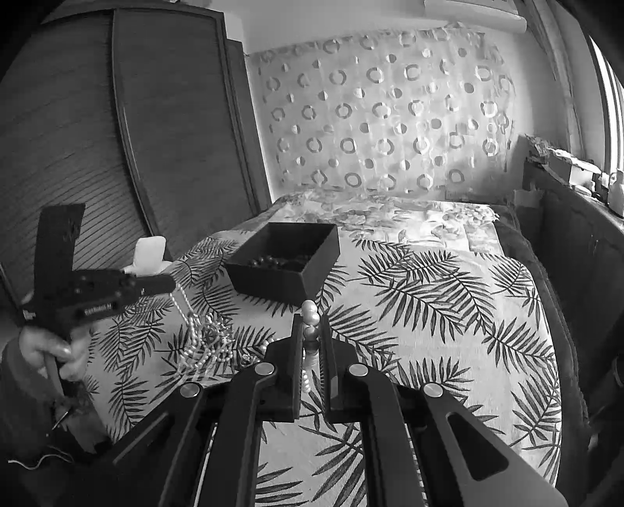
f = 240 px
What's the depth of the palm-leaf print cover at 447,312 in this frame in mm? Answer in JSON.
{"result_mm": 252}
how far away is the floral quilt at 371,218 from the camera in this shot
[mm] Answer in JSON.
{"result_mm": 1191}
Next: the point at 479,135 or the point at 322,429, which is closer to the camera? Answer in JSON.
{"result": "point at 322,429"}
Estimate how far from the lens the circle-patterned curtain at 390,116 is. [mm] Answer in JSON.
{"result_mm": 1653}
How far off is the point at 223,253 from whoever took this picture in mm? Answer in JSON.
{"result_mm": 473}
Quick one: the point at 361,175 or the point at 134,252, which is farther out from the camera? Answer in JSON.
{"result": "point at 361,175"}
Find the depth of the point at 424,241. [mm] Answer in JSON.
{"result_mm": 932}
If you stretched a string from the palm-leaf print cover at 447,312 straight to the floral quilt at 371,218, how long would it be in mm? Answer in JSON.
{"result_mm": 992}
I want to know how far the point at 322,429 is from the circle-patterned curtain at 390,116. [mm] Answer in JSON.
{"result_mm": 2111}
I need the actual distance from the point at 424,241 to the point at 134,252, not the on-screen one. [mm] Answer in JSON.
{"result_mm": 1074}
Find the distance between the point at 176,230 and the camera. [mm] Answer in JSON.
{"result_mm": 989}
